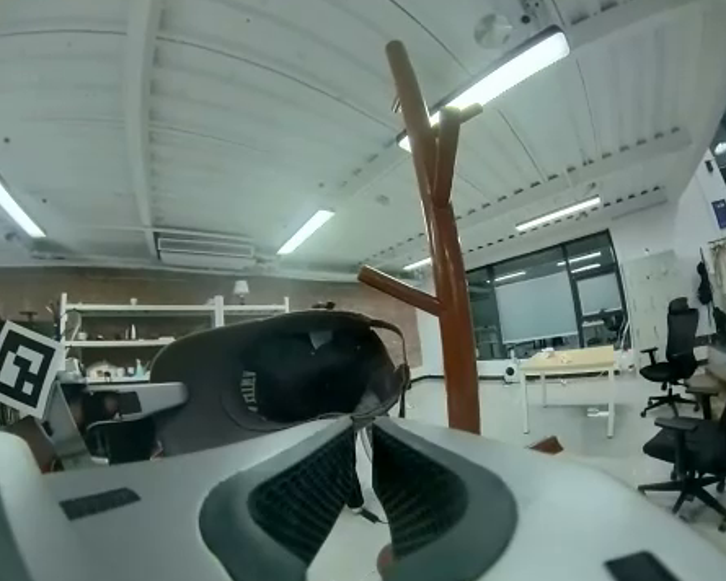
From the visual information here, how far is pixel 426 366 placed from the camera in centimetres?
574.9

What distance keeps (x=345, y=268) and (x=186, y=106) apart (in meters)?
3.91

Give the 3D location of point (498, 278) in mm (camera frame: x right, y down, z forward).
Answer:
(2923, -277, 4939)

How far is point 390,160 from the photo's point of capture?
2.02 meters

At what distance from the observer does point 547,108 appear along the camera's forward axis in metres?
1.51

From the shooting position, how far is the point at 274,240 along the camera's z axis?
370.0 centimetres

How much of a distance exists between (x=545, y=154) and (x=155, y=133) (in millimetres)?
3610

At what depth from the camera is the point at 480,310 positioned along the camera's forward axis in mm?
5214

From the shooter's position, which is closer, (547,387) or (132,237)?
(132,237)

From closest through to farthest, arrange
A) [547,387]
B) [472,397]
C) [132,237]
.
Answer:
[472,397] < [132,237] < [547,387]

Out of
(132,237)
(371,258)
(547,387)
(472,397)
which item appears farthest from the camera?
(371,258)

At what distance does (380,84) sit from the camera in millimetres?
1391

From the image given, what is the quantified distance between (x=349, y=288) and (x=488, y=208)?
306.9 centimetres

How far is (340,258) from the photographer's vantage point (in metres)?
4.83

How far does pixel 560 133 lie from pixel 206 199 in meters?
3.71

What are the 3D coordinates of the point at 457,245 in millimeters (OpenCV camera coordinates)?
(94, -45, 235)

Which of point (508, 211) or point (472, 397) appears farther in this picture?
point (508, 211)

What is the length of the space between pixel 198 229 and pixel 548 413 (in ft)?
17.22

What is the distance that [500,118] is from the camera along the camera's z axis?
168.2 cm

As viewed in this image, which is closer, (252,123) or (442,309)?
(442,309)

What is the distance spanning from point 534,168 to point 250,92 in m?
2.91

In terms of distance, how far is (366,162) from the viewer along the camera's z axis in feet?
7.26

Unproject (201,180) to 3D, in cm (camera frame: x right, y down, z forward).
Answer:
(-159.0, -110.1, 206.5)
